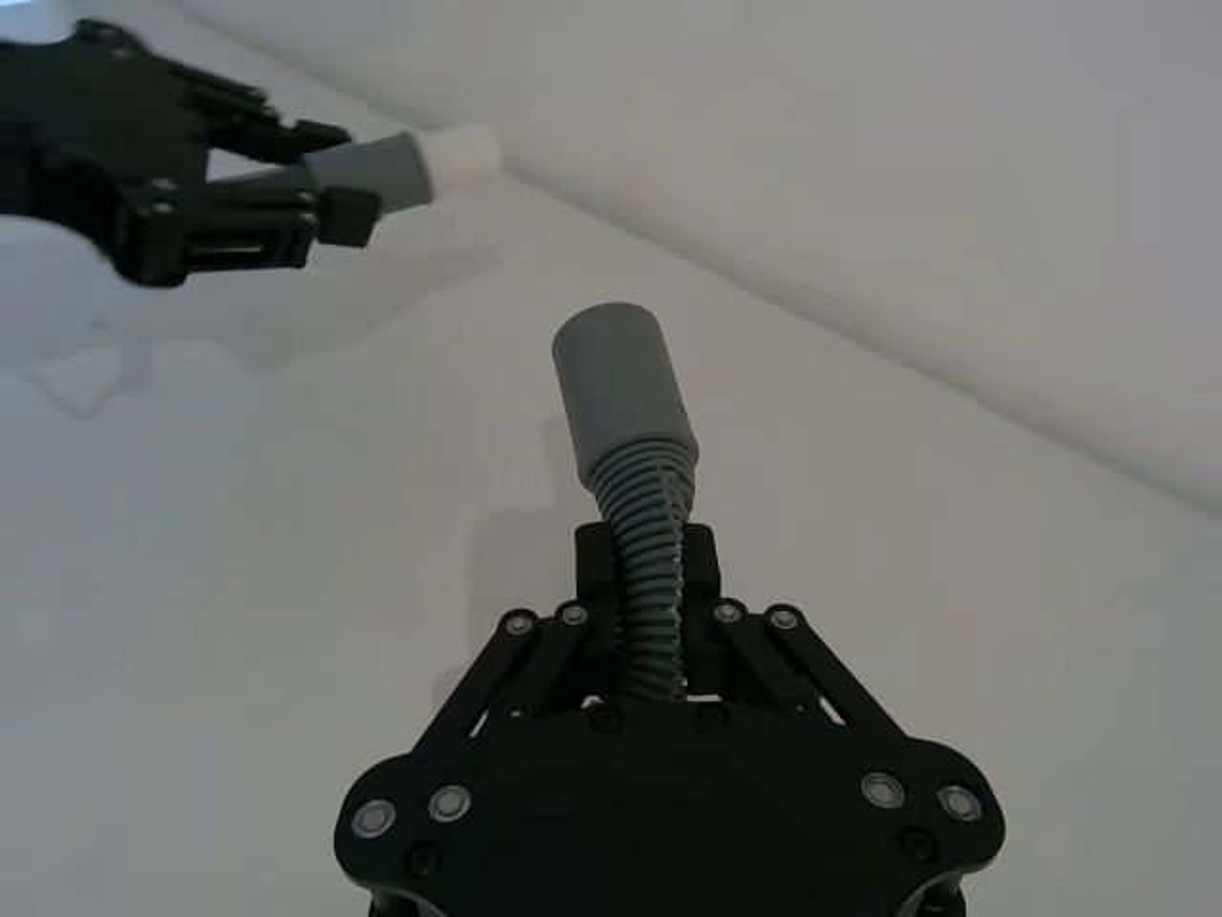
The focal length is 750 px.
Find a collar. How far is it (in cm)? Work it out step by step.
Pixel: (615, 383)
Edge pixels: (565, 408), (677, 382)
Size in pixels = √((677 − 565)² + (408 − 382)²) = 115 px
Real size ≈ 2.8 cm
Distance = focal length × real size / size in pixels = 750 × 2.8 / 115 = 18.3 cm
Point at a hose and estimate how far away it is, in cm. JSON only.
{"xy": [652, 554], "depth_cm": 16.1}
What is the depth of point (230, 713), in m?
0.221
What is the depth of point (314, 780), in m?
0.212
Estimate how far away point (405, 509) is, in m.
0.271
